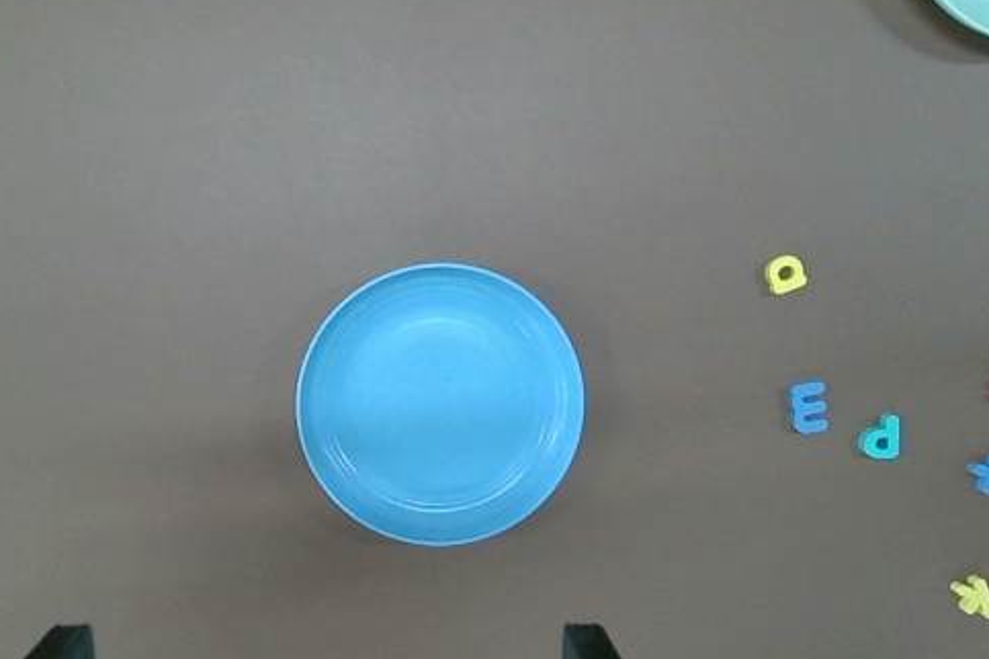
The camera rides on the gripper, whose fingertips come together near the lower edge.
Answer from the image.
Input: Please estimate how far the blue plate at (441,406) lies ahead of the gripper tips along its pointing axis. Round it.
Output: 40 cm.
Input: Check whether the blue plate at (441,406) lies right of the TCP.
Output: Yes.
